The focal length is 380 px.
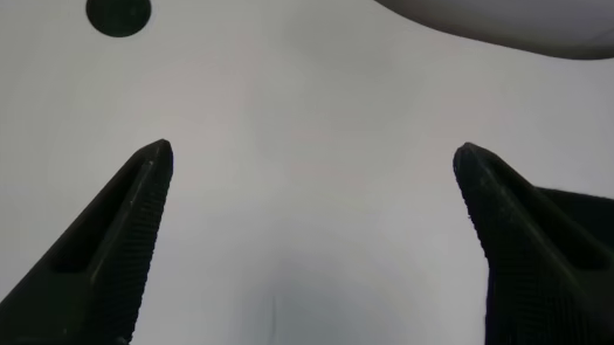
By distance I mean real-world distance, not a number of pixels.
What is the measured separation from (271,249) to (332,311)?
3.16 inches

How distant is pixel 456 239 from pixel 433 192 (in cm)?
5.2

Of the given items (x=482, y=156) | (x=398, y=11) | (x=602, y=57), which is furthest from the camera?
(x=602, y=57)

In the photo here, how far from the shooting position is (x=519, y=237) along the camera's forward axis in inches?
3.39

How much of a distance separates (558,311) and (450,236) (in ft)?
1.077

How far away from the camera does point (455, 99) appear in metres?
0.408

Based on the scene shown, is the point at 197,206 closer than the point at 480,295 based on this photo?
Yes

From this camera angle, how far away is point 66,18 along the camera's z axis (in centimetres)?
33.9

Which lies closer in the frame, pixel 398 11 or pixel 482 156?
pixel 482 156

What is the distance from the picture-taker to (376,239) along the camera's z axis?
0.370 metres

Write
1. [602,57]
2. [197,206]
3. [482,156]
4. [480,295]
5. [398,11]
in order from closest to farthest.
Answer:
1. [482,156]
2. [197,206]
3. [480,295]
4. [398,11]
5. [602,57]

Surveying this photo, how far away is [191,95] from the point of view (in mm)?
353

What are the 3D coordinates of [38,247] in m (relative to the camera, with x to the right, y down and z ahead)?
(-0.230, 0.064, 0.307)

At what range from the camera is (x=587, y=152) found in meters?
0.431

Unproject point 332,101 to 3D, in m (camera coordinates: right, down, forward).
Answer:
(0.025, -0.072, 0.381)

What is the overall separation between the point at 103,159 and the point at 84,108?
51mm

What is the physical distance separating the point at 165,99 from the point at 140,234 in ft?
0.931

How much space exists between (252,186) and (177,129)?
8.8cm

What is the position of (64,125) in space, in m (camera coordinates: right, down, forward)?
(-0.218, -0.042, 0.326)

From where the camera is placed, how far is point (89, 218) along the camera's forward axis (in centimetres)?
8.3

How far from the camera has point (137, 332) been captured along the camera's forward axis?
31.3 centimetres

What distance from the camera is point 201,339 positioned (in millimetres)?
324

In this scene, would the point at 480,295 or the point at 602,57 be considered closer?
the point at 480,295
